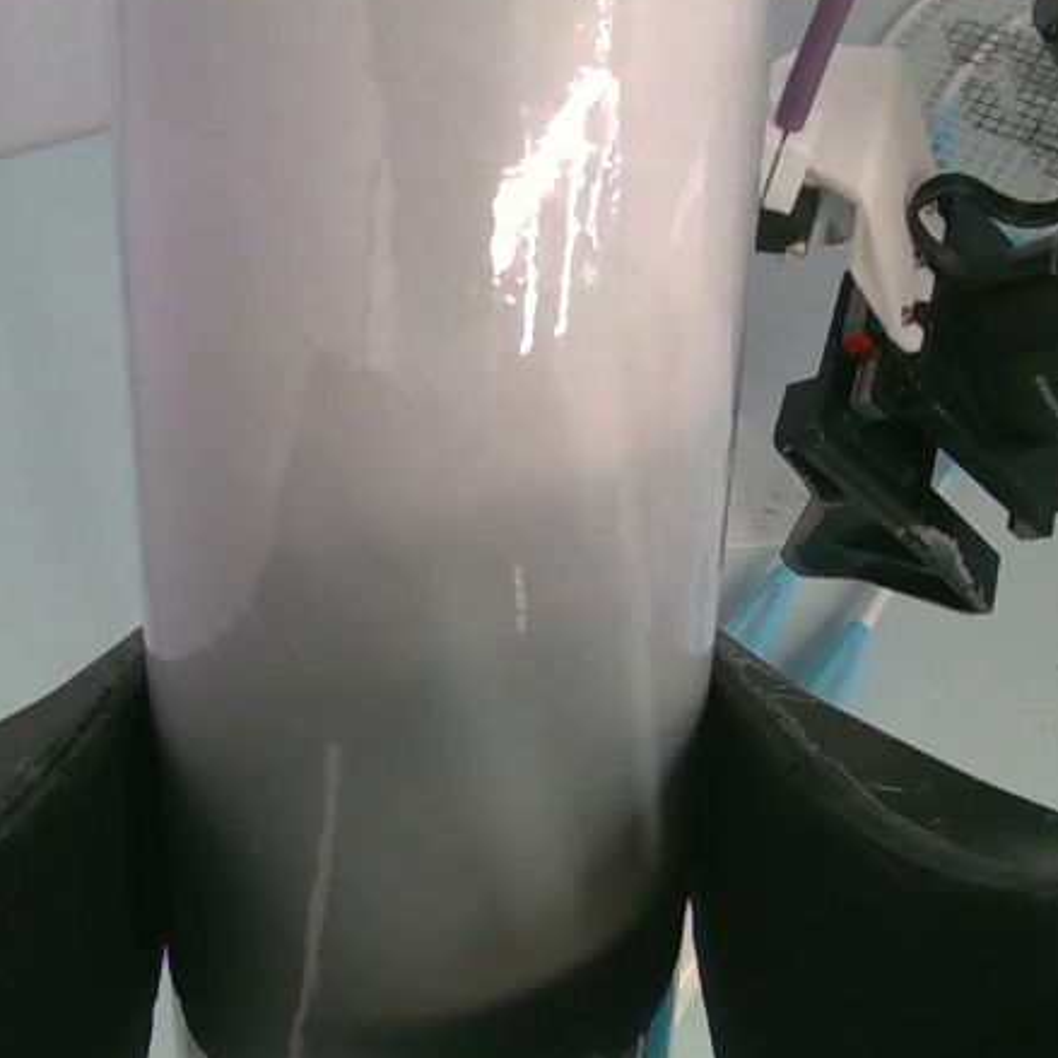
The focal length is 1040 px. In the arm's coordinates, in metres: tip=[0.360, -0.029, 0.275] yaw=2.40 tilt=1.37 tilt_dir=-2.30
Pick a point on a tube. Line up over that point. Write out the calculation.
Tube: at (442, 126)
Going straight down, the gripper lands at: (433, 632)
Gap right in the image ~ 0.006 m
Gap up in the image ~ 0.007 m
Image right, in the arm's axes = (cos(yaw), sin(yaw)) = (cos(2.40), sin(2.40)) = (-0.737, 0.675)
Image up, in the arm's axes = (-sin(yaw), cos(yaw)) = (-0.675, -0.737)
Move = gap right * image right + gap up * image up = 0.006 * (-0.737, 0.675) + 0.007 * (-0.675, -0.737) = (-0.009, -0.001) m
Goal = tip + move = (0.360, -0.029) + (-0.009, -0.001) = (0.351, -0.030) m
Length of the move = sqrt((-0.009)**2 + (-0.001)**2) = 0.009 m
Lined up before moving (within 0.02 m)? 0.009 < 0.02, so yes
